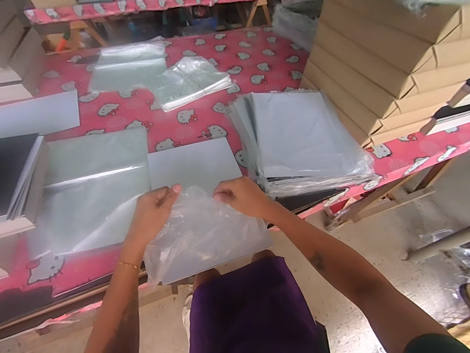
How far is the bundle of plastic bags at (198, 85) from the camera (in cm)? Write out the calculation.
Opposite edges: (157, 102), (228, 74)
Physical size ≈ 32.1 cm
Size in pixels = √((228 - 157)² + (102 - 74)²) = 76 px
Focal length ≈ 210 px
Distance from the camera = focal length · physical size / size in pixels = 210 · 32.1 / 76 = 88.7 cm
